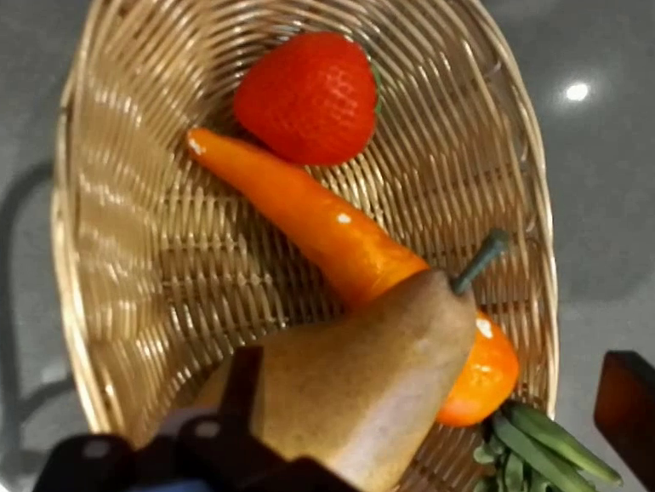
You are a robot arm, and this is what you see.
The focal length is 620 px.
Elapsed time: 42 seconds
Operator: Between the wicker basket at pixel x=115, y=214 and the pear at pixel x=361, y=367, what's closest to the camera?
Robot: The pear is closer.
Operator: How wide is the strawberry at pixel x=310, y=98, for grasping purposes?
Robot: That'd be about 4.7 centimeters.
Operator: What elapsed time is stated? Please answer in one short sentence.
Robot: The stated elapsed time is 42 seconds.
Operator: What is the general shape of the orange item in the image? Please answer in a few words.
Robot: Long and tapered
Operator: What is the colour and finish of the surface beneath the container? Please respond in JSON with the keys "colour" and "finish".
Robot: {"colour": "grey", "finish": "glossy"}
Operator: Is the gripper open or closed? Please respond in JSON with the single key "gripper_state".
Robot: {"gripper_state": "open"}
